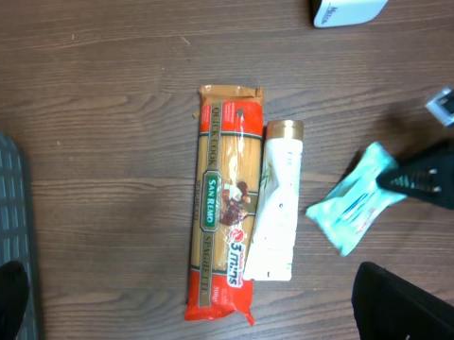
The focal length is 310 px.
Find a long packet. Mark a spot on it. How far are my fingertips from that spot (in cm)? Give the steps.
Where the fingertips would meet: pixel (182, 279), depth ≈ 9.5 cm
Long packet: pixel (227, 182), depth ≈ 40.2 cm
Ahead = object depth - fingertip depth = 40.2 - 9.5 = 30.7 cm
Right of the fingertips ≈ 5.6 cm
Down from the fingertips ≈ -1.8 cm
Total distance = sqrt(ahead^2 + right^2 + down^2) = sqrt(30.7^2 + 5.6^2 + (-1.8)^2) = 31.3 cm
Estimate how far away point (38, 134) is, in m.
0.460
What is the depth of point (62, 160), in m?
0.455
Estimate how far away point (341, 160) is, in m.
0.432
